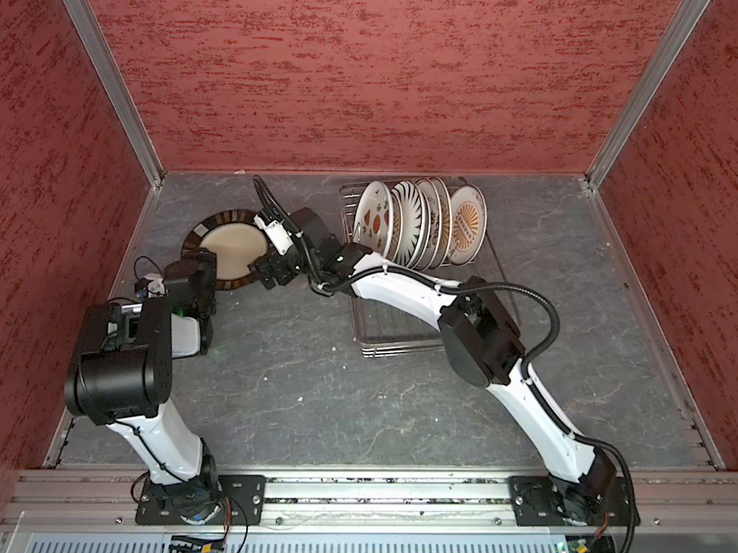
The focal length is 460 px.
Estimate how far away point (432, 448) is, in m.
0.81
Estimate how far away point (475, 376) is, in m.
0.60
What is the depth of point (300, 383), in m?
0.89
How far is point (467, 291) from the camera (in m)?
0.63
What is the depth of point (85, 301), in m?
0.96
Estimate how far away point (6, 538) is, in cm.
72.0
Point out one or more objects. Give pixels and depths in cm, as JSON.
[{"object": "aluminium base rail", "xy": [291, 503], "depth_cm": 76.5}, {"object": "white rear sunburst plate", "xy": [469, 216], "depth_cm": 101.1}]
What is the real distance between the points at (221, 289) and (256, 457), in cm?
34.7
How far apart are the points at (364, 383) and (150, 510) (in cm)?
40.6
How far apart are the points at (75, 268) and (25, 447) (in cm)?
32.0
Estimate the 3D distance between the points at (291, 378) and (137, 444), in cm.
36.7
